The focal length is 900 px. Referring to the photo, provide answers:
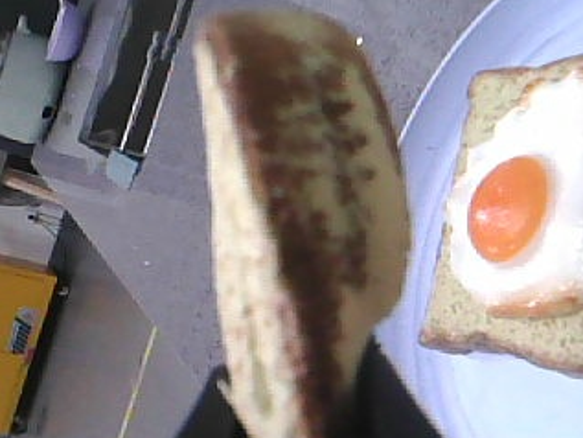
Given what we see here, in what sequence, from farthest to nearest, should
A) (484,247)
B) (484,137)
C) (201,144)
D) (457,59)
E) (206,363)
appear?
(201,144) → (206,363) → (457,59) → (484,137) → (484,247)

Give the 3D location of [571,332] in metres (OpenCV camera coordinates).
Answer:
(0.087, 0.035, 0.285)

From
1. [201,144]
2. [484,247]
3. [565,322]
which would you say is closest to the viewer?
[565,322]

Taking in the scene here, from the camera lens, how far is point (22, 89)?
1.946 meters

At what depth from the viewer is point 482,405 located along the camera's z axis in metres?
0.347

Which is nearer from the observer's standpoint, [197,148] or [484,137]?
[484,137]

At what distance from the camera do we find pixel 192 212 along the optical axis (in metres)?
0.794

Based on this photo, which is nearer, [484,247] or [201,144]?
[484,247]

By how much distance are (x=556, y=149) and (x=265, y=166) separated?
22.4 cm

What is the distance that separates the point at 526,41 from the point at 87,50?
153.8 centimetres

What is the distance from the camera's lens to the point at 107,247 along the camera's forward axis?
107.8 centimetres

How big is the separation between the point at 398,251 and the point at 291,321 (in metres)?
0.016

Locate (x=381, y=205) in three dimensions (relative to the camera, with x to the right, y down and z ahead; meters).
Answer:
(0.010, -0.002, 0.099)

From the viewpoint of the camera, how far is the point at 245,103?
96 millimetres

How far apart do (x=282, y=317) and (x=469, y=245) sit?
24.9 cm

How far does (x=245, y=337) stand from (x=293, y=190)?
0.016 m

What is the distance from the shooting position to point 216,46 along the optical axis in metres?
0.102

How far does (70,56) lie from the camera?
193.5 cm

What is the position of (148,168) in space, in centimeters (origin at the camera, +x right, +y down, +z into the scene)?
(-16.0, -5.7, 100.8)

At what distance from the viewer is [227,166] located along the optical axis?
96mm

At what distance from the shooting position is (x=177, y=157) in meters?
0.902

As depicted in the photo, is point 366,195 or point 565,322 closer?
point 366,195
